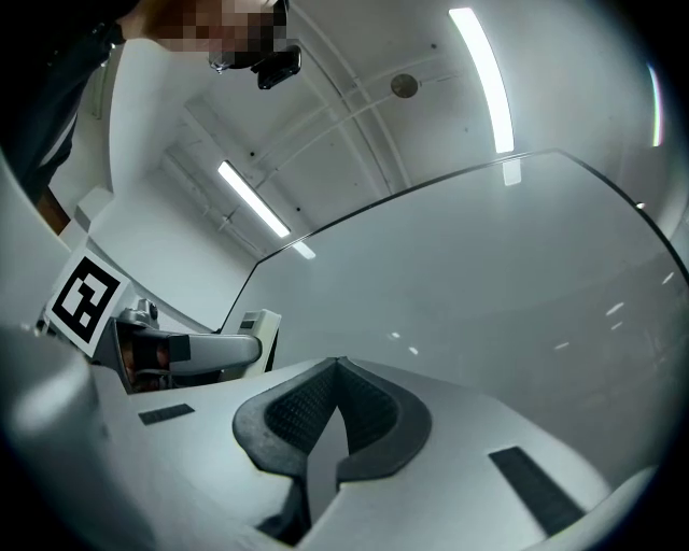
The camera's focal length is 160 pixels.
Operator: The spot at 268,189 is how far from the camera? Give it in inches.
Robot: Roughly 87.6 in from the viewpoint.
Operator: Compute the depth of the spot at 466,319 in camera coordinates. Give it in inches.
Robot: Somewhere near 6.1 in.
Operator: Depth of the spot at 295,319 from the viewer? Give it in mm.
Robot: Its depth is about 330 mm.
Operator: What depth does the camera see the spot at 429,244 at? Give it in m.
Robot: The spot at 429,244 sits about 0.251 m away.
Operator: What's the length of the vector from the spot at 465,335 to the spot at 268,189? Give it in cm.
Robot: The distance is about 282.1 cm.
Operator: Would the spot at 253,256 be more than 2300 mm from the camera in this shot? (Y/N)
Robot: Y
